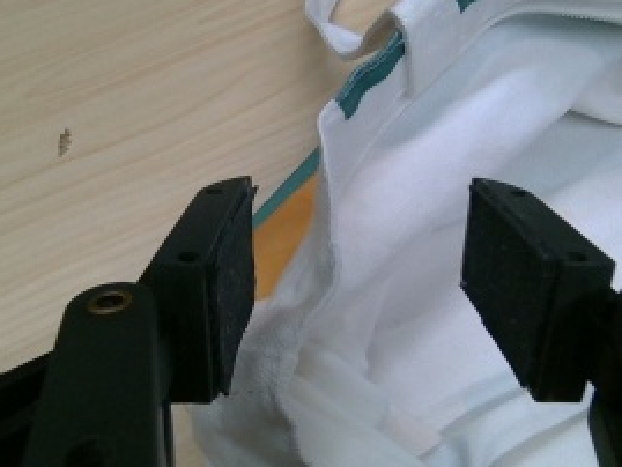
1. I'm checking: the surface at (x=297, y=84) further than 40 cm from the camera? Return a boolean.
False
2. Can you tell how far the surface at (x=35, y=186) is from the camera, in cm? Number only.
24.4
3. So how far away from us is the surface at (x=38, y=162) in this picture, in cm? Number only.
24.9
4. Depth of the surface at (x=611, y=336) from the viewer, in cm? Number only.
7.4
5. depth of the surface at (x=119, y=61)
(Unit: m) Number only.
0.275
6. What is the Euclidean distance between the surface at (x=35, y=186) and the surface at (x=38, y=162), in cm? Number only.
1.3
